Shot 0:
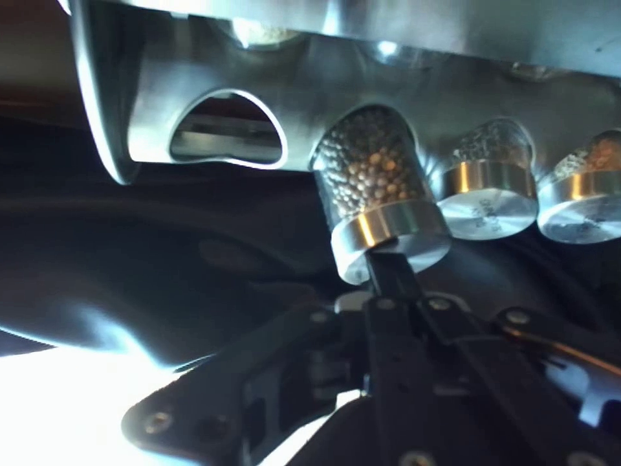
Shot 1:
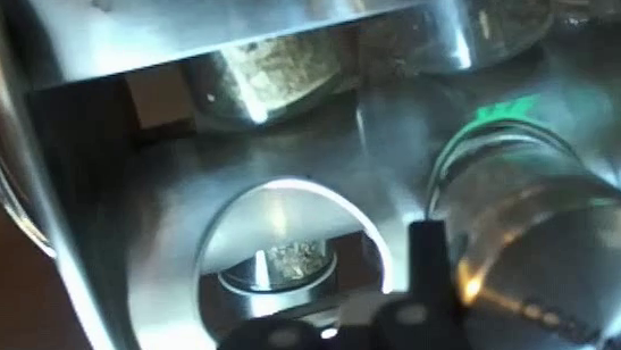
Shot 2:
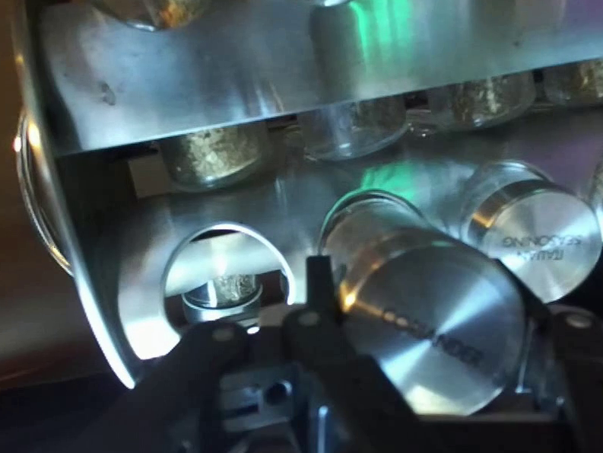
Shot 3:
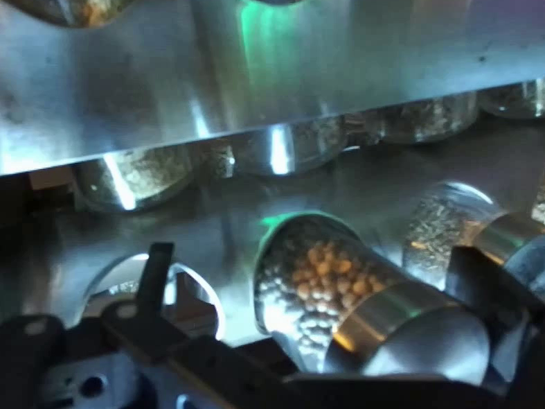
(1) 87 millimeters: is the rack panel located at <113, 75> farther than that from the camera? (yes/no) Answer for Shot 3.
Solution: Yes.
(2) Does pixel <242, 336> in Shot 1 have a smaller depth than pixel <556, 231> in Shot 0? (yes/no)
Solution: Yes.
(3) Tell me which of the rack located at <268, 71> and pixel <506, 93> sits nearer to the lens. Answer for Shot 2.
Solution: The rack located at <268, 71>.
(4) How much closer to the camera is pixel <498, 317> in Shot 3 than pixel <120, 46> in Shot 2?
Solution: 40 millimeters.
